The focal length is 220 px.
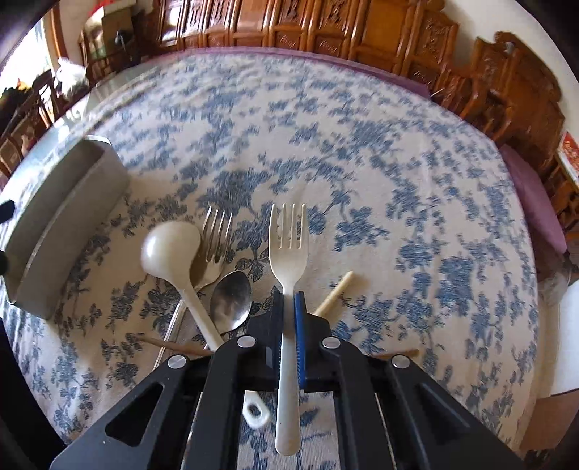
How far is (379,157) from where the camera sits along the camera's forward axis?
236 millimetres

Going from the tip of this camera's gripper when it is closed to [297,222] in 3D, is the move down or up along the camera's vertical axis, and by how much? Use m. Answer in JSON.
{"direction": "up", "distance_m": 0.052}

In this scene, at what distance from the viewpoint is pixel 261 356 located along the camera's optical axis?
0.247 feet

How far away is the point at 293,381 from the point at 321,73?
52.1cm

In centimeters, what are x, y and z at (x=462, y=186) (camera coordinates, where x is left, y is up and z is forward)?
(-24.2, 8.1, 23.1)

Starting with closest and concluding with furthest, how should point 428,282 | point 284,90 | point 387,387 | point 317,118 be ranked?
point 387,387 < point 428,282 < point 317,118 < point 284,90

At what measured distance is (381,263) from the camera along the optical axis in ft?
0.563

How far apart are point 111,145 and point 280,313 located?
23.4 centimetres

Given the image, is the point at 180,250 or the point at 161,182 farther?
the point at 161,182

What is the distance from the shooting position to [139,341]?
131 millimetres

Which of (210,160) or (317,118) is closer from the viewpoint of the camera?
(210,160)

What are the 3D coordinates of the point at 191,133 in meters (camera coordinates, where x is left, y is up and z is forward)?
(0.127, 0.145, 0.246)

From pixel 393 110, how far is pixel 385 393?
412 millimetres

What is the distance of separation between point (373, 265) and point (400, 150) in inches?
7.02

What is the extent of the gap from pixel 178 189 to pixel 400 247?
21.7cm

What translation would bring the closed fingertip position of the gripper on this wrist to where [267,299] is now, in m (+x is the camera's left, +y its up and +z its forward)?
(0.015, -0.003, 0.026)

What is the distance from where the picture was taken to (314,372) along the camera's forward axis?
0.069 m

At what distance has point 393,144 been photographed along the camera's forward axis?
0.255 metres

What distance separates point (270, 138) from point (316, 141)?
54 millimetres

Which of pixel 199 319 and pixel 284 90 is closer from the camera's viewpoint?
pixel 199 319

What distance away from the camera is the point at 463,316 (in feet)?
0.490

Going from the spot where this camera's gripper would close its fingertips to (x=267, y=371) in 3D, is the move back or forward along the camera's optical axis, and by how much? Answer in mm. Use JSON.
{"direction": "back", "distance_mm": 60}

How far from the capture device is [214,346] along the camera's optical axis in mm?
128

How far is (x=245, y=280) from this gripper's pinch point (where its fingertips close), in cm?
3.5

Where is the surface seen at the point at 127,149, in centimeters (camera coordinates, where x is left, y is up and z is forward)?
(22.8, 13.5, 23.6)

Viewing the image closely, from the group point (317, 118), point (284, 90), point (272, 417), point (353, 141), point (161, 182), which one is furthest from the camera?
point (284, 90)

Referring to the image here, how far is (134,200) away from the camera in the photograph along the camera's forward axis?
192 millimetres
